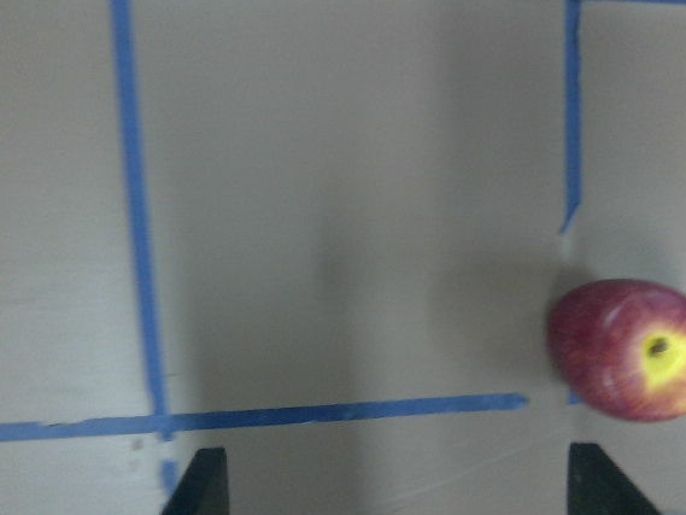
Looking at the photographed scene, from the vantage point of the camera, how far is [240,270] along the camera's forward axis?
0.320m

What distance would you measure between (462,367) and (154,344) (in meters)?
0.181

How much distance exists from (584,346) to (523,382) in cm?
4.8

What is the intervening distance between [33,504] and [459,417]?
0.258 m

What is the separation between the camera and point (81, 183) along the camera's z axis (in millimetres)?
309

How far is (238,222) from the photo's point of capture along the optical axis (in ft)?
1.038

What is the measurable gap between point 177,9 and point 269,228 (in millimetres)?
127

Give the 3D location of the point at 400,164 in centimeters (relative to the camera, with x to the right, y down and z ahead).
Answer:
(3.3, -5.3, 31.7)

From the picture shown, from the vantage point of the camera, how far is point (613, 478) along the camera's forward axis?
0.123m

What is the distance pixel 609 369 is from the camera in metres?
0.296

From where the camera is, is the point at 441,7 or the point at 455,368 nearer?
the point at 441,7

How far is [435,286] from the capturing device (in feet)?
1.074

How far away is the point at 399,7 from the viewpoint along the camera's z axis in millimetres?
307

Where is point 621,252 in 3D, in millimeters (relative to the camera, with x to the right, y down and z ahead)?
(167, -3, 331)

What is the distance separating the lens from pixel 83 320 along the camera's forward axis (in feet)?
1.045

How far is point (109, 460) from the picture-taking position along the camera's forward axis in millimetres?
330

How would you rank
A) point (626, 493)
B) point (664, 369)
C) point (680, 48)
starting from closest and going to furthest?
point (626, 493)
point (664, 369)
point (680, 48)

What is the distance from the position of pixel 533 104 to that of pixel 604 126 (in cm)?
4.5

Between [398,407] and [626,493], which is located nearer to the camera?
[626,493]

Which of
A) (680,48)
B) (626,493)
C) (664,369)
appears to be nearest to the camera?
(626,493)

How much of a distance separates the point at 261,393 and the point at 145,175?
141mm

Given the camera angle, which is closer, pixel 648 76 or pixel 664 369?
pixel 664 369

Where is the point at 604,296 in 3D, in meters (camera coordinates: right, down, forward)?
(0.146, 0.022, 0.308)
